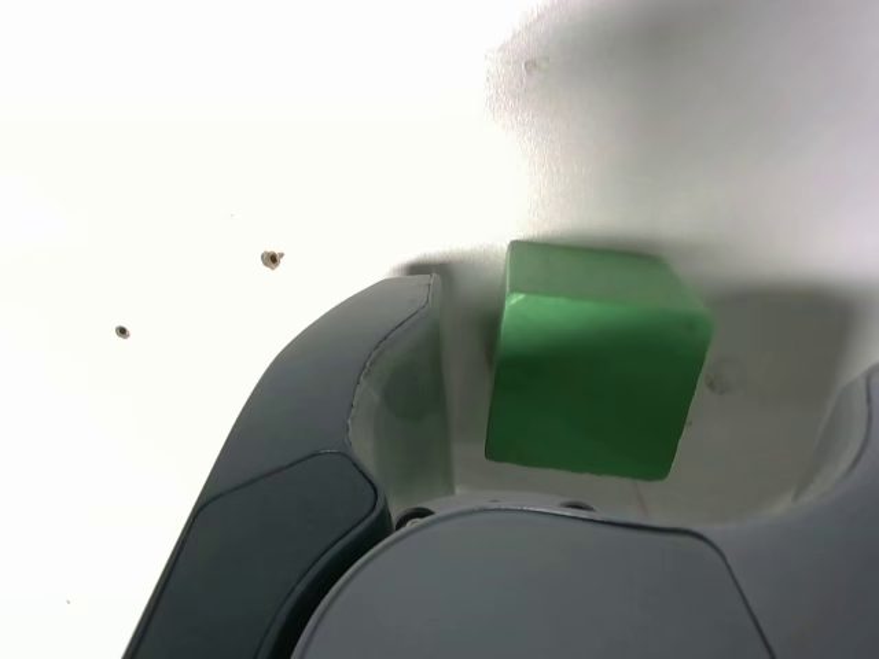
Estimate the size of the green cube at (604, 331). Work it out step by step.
True size ≈ 5.3 cm
Opposite edges: (589, 472), (614, 252)
Size in pixels = √((614 − 589)² + (472 − 252)²) = 221 px
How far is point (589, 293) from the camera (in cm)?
10.7
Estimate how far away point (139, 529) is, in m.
0.200
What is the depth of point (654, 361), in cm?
10.5
